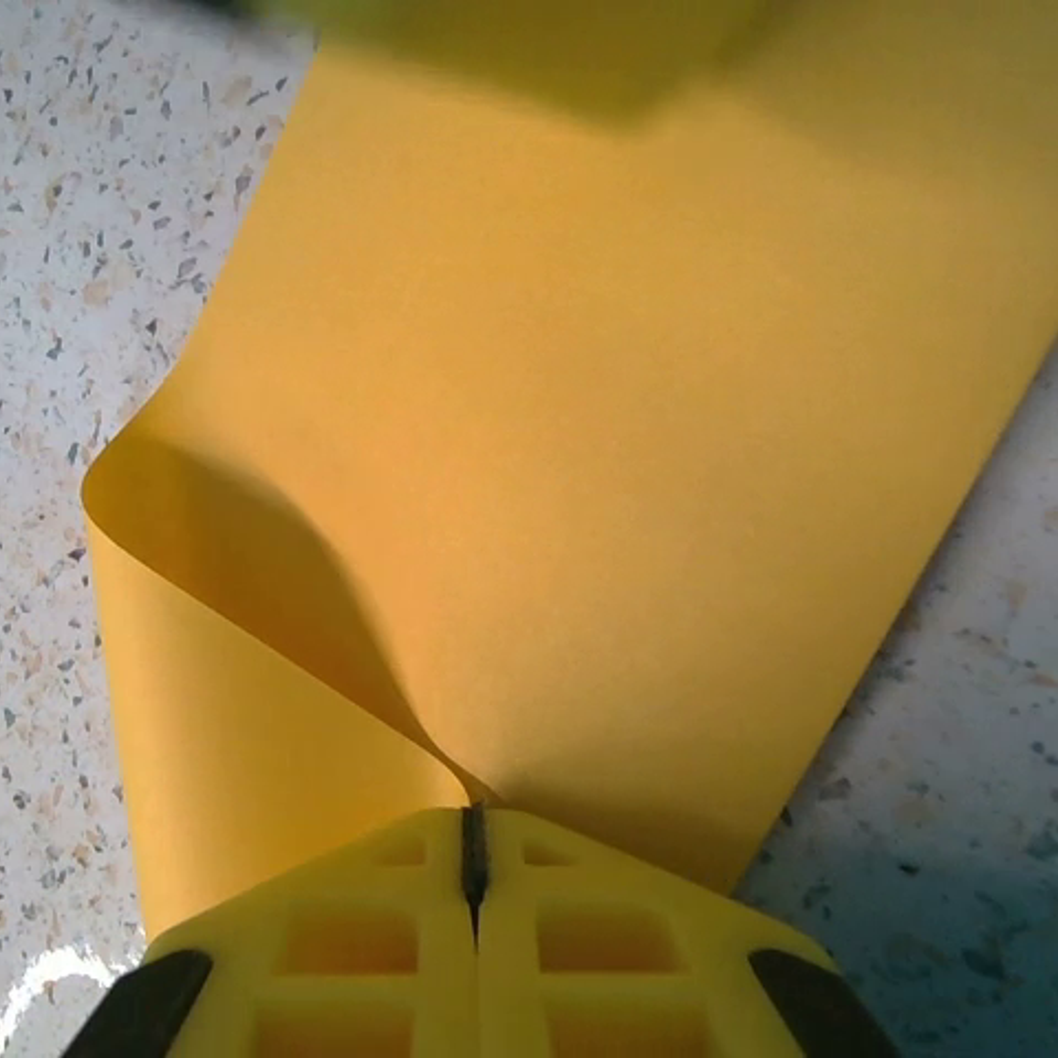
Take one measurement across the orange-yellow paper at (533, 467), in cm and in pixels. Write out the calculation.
Physical size ≈ 10.4 cm
Opposite edges: (93, 467), (977, 467)
Size in pixels = 977 - 93 = 884 px
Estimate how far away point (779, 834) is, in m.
0.084
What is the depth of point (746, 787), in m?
0.084
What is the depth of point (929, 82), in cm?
7.8
